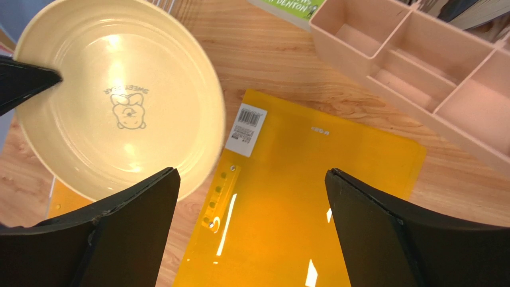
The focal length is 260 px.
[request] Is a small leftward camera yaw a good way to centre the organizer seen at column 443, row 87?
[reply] no
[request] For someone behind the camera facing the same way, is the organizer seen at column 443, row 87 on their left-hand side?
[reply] no
